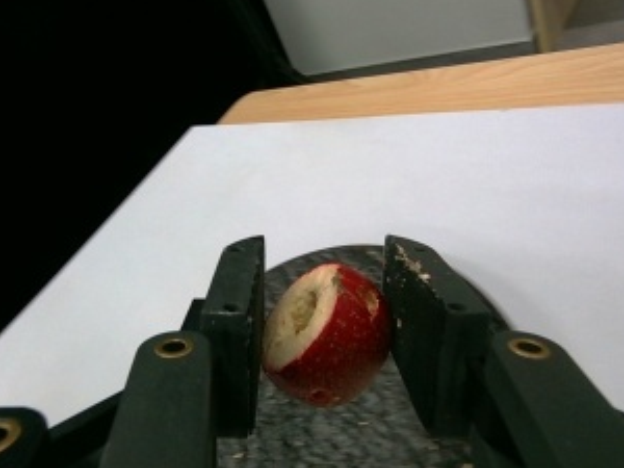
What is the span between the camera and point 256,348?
0.08 metres

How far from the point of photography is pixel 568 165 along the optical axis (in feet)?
0.85

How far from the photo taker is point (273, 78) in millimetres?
1105

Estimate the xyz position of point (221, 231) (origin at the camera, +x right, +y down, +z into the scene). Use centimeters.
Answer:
(-8.0, -0.2, 39.7)

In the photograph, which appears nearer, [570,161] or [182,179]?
[570,161]

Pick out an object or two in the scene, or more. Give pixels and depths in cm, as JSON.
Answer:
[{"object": "plate", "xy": [317, 442], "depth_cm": 21.5}]

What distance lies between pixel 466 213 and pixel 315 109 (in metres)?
0.26

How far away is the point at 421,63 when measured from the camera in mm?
1514

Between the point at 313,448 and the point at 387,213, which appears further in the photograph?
the point at 387,213

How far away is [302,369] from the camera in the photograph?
0.08m

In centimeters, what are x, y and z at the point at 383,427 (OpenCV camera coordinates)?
(3.2, 8.6, 20.3)

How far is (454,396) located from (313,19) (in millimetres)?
1711

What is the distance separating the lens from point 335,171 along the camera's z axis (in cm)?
36.9

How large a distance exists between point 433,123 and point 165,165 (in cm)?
34.6

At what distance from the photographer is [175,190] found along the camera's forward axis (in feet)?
1.62

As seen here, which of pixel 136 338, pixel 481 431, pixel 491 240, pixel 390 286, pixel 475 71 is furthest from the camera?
pixel 475 71

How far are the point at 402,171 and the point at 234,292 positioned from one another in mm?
266

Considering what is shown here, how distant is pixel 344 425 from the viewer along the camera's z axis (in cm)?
21.4
